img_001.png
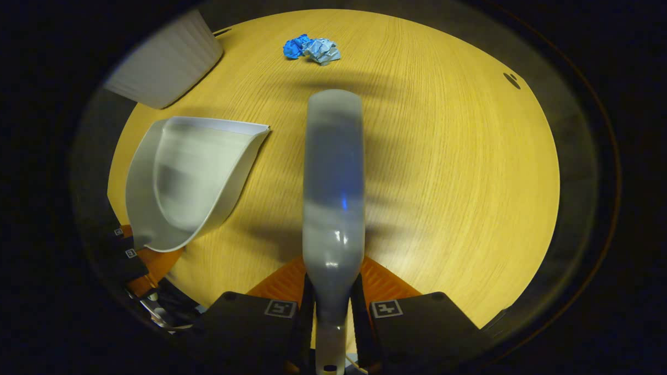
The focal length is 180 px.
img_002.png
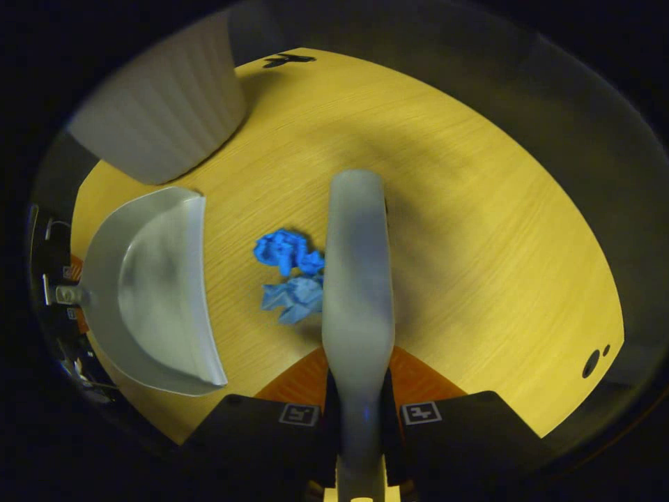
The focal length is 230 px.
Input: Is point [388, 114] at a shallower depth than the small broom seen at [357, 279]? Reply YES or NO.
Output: NO
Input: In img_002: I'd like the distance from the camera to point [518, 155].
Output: 175mm
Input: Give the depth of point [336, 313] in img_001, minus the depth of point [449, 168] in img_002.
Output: -80mm
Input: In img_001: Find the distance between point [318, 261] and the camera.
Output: 93mm
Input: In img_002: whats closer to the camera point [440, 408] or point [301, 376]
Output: Point [440, 408]
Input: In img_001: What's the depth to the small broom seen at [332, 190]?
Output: 98mm
